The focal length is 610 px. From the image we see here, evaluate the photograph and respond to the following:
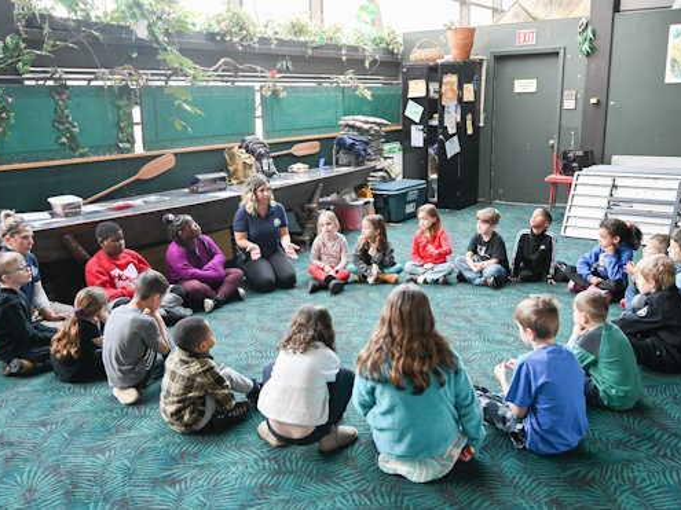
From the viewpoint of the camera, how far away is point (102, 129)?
211 inches

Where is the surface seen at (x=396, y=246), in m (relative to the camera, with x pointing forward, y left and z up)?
(6.64, -0.61, 0.09)

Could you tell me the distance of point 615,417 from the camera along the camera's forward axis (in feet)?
9.97

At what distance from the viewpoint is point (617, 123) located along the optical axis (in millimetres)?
7863

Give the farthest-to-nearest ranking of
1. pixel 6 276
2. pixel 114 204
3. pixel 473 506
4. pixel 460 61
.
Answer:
pixel 460 61, pixel 114 204, pixel 6 276, pixel 473 506

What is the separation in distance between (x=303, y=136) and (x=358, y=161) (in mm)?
768

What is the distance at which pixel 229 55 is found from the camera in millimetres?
6532

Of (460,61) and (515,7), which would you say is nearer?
(460,61)

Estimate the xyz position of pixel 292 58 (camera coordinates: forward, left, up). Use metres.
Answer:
(7.39, 0.58, 2.36)

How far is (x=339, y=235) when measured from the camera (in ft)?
18.0

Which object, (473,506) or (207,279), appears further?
(207,279)

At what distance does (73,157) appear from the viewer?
17.0ft

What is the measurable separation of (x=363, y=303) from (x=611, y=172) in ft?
12.6

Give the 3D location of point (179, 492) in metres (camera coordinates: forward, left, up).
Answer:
(2.55, 0.66, -0.98)

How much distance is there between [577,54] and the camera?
803cm

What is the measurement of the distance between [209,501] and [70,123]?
147 inches

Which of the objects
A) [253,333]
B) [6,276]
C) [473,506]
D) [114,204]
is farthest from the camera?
[114,204]

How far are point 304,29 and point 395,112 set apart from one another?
230 centimetres

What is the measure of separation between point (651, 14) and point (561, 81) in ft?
4.22

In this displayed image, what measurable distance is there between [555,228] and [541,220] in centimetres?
226

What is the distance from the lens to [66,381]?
3.64m

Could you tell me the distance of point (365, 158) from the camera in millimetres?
7987

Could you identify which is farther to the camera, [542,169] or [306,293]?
[542,169]
